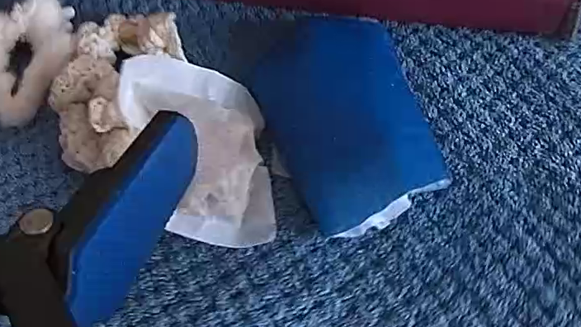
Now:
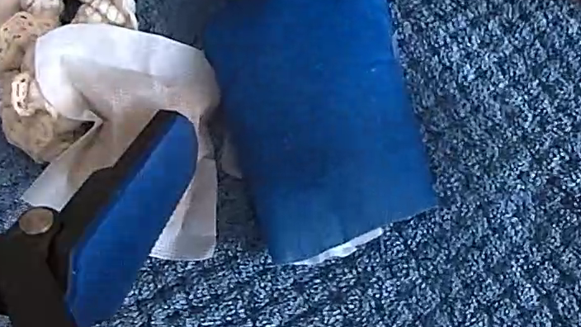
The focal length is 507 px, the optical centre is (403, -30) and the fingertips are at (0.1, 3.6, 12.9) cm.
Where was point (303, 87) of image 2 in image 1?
[335, 104]
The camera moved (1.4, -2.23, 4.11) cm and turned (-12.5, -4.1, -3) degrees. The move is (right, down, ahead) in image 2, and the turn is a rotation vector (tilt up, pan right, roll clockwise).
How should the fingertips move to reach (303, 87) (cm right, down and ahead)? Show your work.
Match in image 1: (335, 104)
Lens distortion: small
Corrected for the turn = (335, 104) rotated by (12.5, 4.1, 3) degrees = (370, -13)
Disparity in y = -13 - 87 = -100 px
Pixels from centre = -13 - (-30) = 17 px
Depth = (focal length · move down - pixels from centre · move ahead) / disparity = (507 · (-2.23) - 17 · 4.11) / (-100) = (-1130.61 - 69.87) / (-100) = -1200.48 / (-100) = 12.0 cm
Right of the camera = (x - centre x) · depth / focal length = (303 - 403) · 12.0 / 507 = -2.4 cm
Down from the camera = (y - centre y) · depth / focal length = (87 - (-30)) · 12.0 / 507 = 2.8 cm
From the fingertips = (right, down, depth) - fingertips = (-2.4, 2.8, 12.0) - (0.1, 3.6, 12.9) = (-2.5, -0.8, -0.9) cm
Between the fingers? maybe
